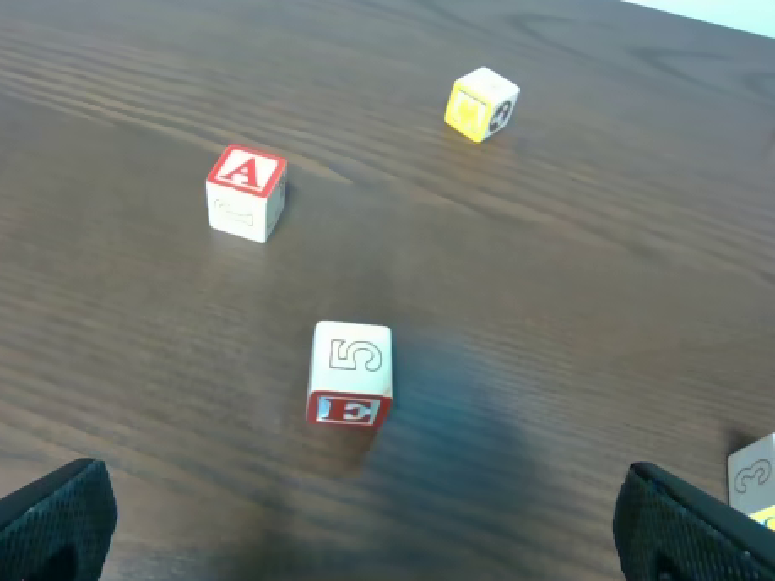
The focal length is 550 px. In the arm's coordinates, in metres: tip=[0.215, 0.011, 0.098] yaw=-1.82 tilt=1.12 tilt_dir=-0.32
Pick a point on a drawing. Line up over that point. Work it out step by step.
Drawing: at (758, 470)
Where the gripper would land: below the image
Gap right in the image ≈ 0.175 m
Gap up in the image ≈ 0.048 m
Image right, in the arm's axes = (cos(yaw), sin(yaw)) = (cos(-1.82), sin(-1.82)) = (-0.247, -0.969)
Image up, in the arm's axes = (-sin(yaw), cos(yaw)) = (0.969, -0.247)
Move = gap right · image right + gap up · image up = 0.175 · (-0.247, -0.969) + 0.048 · (0.969, -0.247) = (0.003, -0.181) m
Target = tip + move = (0.215, 0.011) + (0.003, -0.181) = (0.218, -0.170) m
Length of the move = √(0.003² + (-0.181)²) = 0.181 m
Already lined up (within 0.02 m)? 0.181 ≥ 0.02, so no
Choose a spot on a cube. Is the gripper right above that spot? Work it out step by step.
Cube: at (482, 102)
Where the gripper would land: below the image
Gap right in the image ≈ 0.084 m
Gap up in the image ≈ 0.261 m
Image right, in the arm's axes = (cos(yaw), sin(yaw)) = (cos(-1.82), sin(-1.82)) = (-0.247, -0.969)
Image up, in the arm's axes = (-sin(yaw), cos(yaw)) = (0.969, -0.247)
Move = gap right · image right + gap up · image up = 0.084 · (-0.247, -0.969) + 0.261 · (0.969, -0.247) = (0.232, -0.146) m
Target = tip + move = (0.215, 0.011) + (0.232, -0.146) = (0.447, -0.135) m
Length of the move = √(0.232² + (-0.146)²) = 0.274 m
Lined up (within 0.02 m)? 0.274 ≥ 0.02, so no
